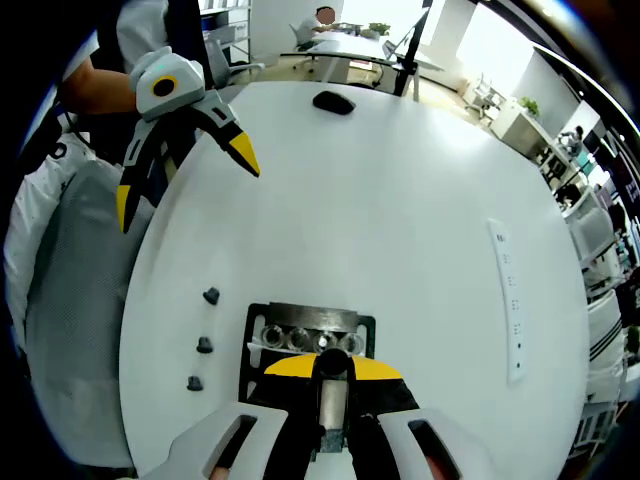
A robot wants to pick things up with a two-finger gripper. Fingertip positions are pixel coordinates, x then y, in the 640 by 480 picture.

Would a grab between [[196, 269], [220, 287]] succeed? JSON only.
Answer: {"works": false, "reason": "slips"}

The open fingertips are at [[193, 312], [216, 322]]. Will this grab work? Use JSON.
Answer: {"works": false, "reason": "misses"}

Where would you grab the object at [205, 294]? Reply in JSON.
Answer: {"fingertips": [[199, 288], [226, 304]]}

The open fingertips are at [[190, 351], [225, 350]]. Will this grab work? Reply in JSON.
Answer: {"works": true}

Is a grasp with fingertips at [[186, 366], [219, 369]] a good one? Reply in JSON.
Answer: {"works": false, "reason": "misses"}

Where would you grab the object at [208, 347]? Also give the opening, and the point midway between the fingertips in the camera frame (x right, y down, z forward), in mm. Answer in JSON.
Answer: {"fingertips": [[189, 344], [224, 344]], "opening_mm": 45, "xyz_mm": [-134, 96, 189]}

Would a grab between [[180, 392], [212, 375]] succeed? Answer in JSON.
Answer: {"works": true}

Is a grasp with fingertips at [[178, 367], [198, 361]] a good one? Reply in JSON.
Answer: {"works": false, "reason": "misses"}

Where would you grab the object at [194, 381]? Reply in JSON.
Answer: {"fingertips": [[183, 359], [210, 407]]}

